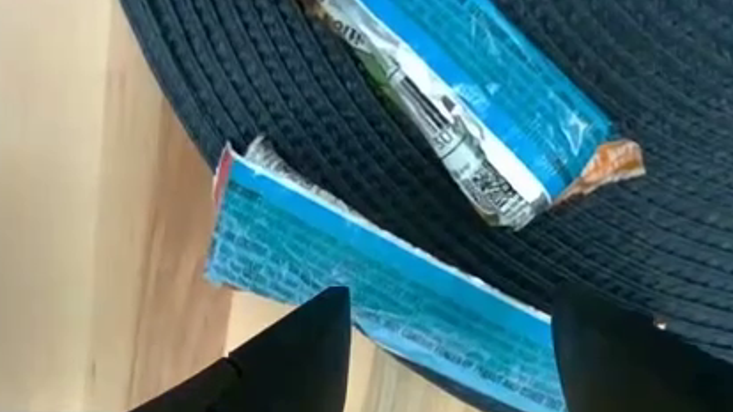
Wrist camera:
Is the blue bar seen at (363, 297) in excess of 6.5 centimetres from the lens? yes
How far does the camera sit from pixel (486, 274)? 15.3 centimetres from the camera.
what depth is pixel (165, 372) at 18.7 centimetres or so.
